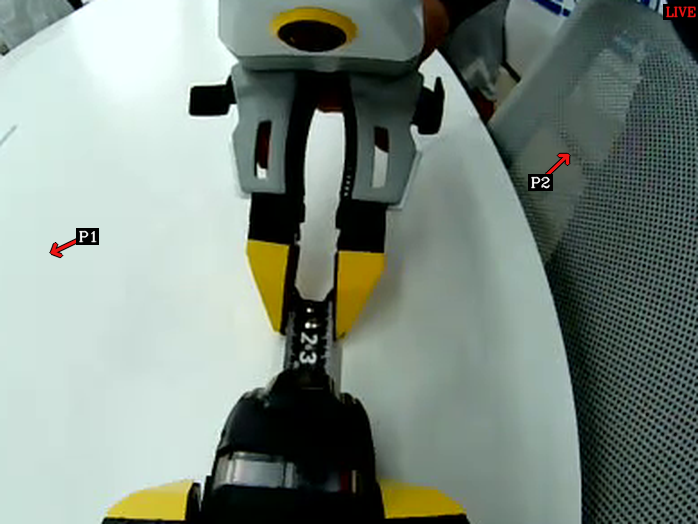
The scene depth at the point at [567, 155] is 27.9 cm.
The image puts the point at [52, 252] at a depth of 22.0 cm.
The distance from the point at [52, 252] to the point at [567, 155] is 41.5 cm.
